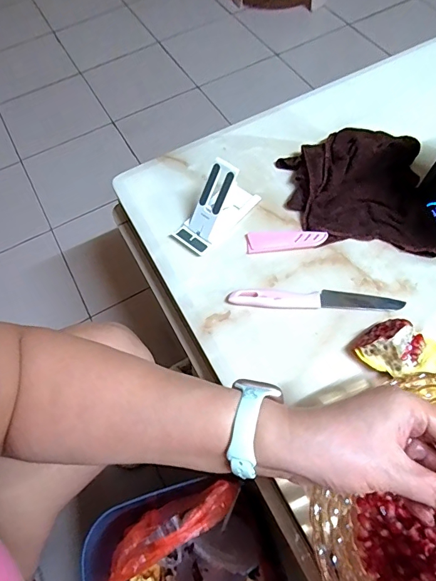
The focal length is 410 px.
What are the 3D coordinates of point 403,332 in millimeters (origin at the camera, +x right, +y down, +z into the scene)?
(180, 40, 401)

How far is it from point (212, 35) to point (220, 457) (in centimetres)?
160.0

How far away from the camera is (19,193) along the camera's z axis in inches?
49.58

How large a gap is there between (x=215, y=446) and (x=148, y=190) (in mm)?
390

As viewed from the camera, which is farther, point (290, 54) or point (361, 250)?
point (290, 54)

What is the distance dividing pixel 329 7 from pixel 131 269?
4.206 ft

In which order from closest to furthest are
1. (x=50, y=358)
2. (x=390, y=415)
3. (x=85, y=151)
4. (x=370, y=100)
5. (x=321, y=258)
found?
(x=390, y=415) < (x=50, y=358) < (x=321, y=258) < (x=370, y=100) < (x=85, y=151)

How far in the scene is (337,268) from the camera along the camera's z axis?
0.495 metres

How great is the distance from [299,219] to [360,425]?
0.319 m

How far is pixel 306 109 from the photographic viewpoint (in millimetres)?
617

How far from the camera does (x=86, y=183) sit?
1.489 meters

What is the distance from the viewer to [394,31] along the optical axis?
1.476 meters

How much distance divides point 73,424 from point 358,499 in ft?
0.827

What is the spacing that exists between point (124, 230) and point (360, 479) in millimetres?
479

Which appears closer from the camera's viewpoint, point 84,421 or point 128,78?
point 84,421

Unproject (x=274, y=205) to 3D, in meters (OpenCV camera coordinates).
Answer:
(0.074, -0.113, 0.547)

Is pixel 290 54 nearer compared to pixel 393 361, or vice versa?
pixel 393 361

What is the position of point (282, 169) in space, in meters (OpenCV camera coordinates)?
(0.090, -0.169, 0.577)

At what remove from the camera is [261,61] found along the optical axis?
55.47 inches

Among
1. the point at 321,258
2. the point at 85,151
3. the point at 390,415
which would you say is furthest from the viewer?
the point at 85,151

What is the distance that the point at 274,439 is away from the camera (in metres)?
0.268

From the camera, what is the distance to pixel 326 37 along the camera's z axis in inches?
58.50

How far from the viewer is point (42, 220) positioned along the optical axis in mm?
1316
